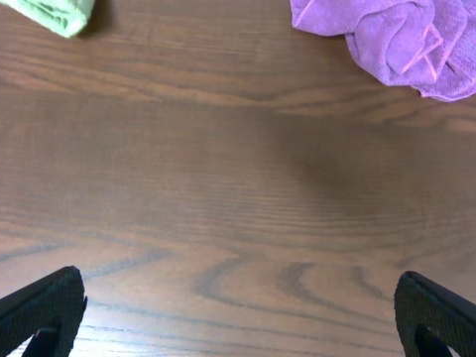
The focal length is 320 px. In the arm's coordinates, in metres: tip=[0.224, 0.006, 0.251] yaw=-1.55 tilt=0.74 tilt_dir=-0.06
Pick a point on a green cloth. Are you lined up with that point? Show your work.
Green cloth: pixel (61, 15)
Where the gripper would land if lowered vertically: (218, 284)
Offset right in the image: about -0.193 m
Offset up in the image: about 0.300 m
Image right, in the arm's axes = (cos(yaw), sin(yaw)) = (cos(-1.55), sin(-1.55)) = (0.021, -1.000)
Image up, in the arm's axes = (-sin(yaw), cos(yaw)) = (1.000, 0.021)
Move = offset right * image right + offset up * image up = -0.193 * (0.021, -1.000) + 0.300 * (1.000, 0.021) = (0.296, 0.199) m
Target = tip + move = (0.224, 0.006) + (0.296, 0.199) = (0.520, 0.205) m
Length of the move = sqrt(0.296^2 + 0.199^2) = 0.357 m
Lined up (within 0.02 m)? 0.357 >= 0.02, so no
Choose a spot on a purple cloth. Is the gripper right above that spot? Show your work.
Purple cloth: pixel (440, 46)
Where the gripper would land if lowered vertically: (218, 284)
Offset right in the image: about 0.272 m
Offset up in the image: about 0.285 m
Image right, in the arm's axes = (cos(yaw), sin(yaw)) = (cos(-1.55), sin(-1.55)) = (0.021, -1.000)
Image up, in the arm's axes = (-sin(yaw), cos(yaw)) = (1.000, 0.021)
Move = offset right * image right + offset up * image up = 0.272 * (0.021, -1.000) + 0.285 * (1.000, 0.021) = (0.291, -0.266) m
Target = tip + move = (0.224, 0.006) + (0.291, -0.266) = (0.515, -0.260) m
Length of the move = sqrt(0.291^2 + (-0.266)^2) = 0.394 m
Lined up (within 0.02 m)? 0.394 >= 0.02, so no
